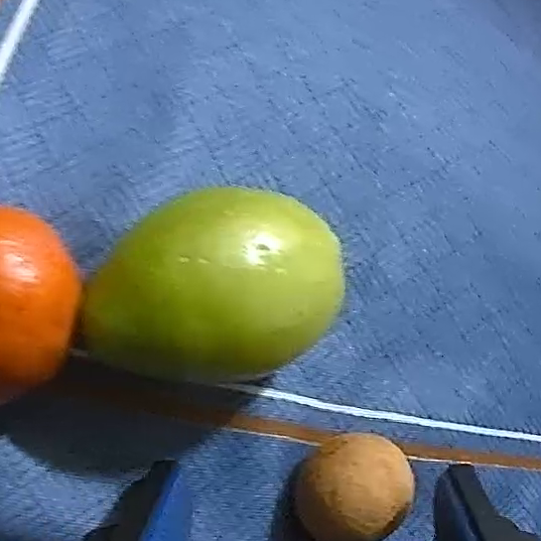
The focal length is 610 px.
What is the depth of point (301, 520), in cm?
13.0
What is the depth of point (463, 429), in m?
0.16
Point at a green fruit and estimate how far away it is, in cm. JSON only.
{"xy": [212, 294], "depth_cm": 10.0}
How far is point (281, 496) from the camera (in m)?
0.13
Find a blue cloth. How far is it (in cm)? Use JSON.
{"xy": [298, 64], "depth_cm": 15.1}
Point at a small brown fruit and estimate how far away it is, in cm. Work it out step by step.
Location: (352, 488)
Edges: (290, 492), (415, 492)
Apparent size = 415 − 290 = 125 px
Real size ≈ 2.7 cm
Depth = focal length × real size / apparent size = 610 × 2.7 / 125 = 13.2 cm
